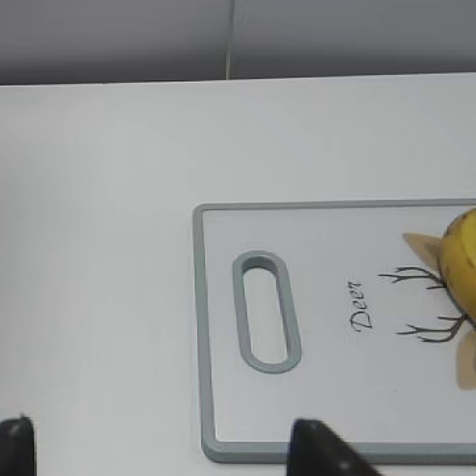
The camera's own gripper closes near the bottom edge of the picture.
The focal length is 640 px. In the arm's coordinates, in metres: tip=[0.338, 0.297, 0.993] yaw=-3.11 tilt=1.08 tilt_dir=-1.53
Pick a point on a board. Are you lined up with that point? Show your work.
Board: at (250, 433)
Where the gripper would land if it went straight down: below the image
Gap right in the image ~ 0.056 m
Gap up in the image ~ 0.139 m
Image right, in the arm's axes = (cos(yaw), sin(yaw)) = (cos(-3.11), sin(-3.11)) = (-1.000, -0.032)
Image up, in the arm's axes = (-sin(yaw), cos(yaw)) = (0.032, -1.000)
Move = gap right * image right + gap up * image up = 0.056 * (-1.000, -0.032) + 0.139 * (0.032, -1.000) = (-0.052, -0.141) m
New position = tip + move = (0.338, 0.297) + (-0.052, -0.141) = (0.286, 0.156) m
Length of the move = sqrt((-0.052)**2 + (-0.141)**2) = 0.150 m
Lined up (within 0.02 m)? 0.150 >= 0.02, so no
